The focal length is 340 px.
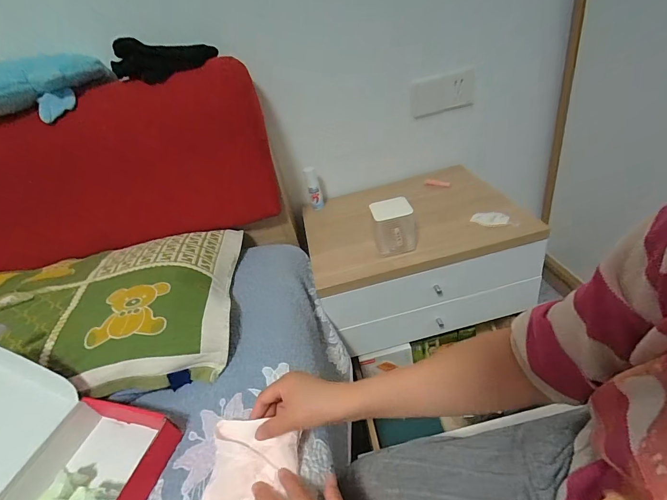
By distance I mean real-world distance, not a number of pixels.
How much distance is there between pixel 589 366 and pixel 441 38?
743mm

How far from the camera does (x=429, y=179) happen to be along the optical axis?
951mm

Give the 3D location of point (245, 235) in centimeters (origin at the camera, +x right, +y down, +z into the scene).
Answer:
(-21.8, -3.5, 83.6)

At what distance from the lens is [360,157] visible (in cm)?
101.5

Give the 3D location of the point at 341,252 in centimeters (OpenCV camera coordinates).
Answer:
(1.9, 0.5, 75.7)

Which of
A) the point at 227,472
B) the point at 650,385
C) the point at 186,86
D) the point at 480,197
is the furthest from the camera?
the point at 480,197

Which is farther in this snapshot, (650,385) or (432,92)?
(432,92)

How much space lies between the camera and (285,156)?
0.960 m

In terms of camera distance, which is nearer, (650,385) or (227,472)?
(650,385)

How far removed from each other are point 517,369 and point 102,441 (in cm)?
53.3

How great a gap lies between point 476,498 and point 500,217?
1.689ft

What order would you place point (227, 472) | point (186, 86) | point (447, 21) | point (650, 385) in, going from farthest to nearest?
point (447, 21) > point (186, 86) > point (227, 472) > point (650, 385)

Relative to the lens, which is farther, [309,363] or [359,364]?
[359,364]

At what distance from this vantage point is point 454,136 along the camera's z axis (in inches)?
40.06

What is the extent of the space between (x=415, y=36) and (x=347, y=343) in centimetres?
66.2

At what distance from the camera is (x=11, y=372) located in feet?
1.422

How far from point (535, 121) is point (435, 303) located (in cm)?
76.0

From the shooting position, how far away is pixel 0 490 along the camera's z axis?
0.393 meters

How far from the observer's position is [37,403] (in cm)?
44.0

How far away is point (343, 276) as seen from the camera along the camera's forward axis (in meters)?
0.688

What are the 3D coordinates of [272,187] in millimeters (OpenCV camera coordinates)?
(-162, -166, 896)

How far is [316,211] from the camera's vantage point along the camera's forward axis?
972 millimetres

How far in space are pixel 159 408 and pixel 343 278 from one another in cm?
37.5
